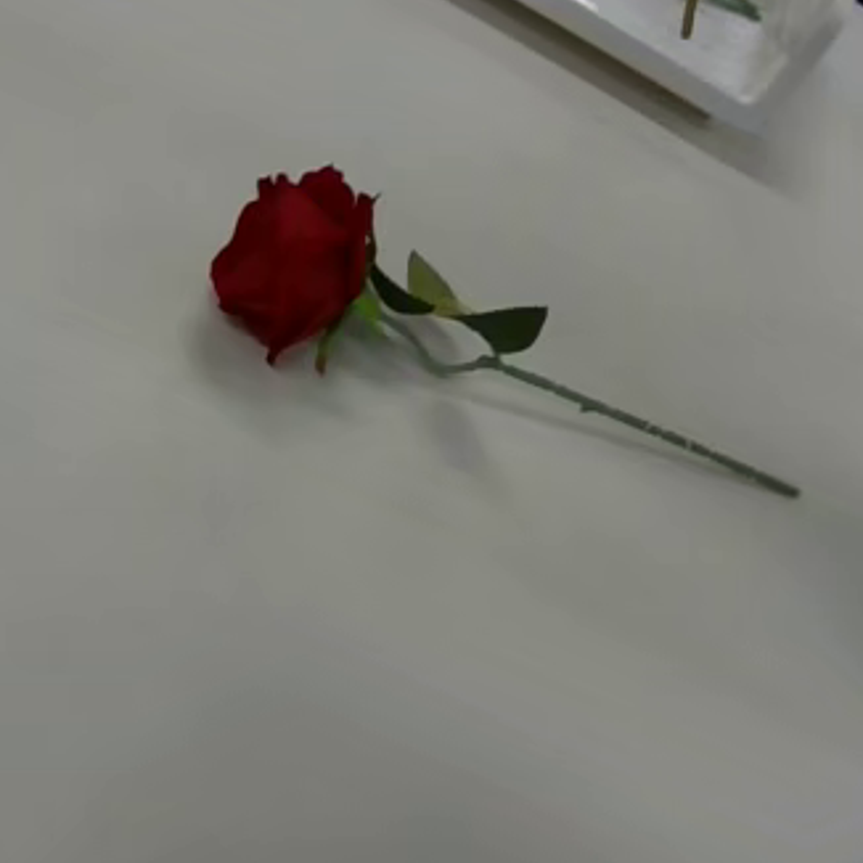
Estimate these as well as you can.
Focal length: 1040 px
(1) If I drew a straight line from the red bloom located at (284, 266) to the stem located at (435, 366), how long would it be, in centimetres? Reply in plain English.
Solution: The direct distance between the red bloom located at (284, 266) and the stem located at (435, 366) works out to 10.1 cm.
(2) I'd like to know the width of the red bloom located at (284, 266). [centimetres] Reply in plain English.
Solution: A gripper closing on the red bloom located at (284, 266) needs an opening of about 8.1 cm.
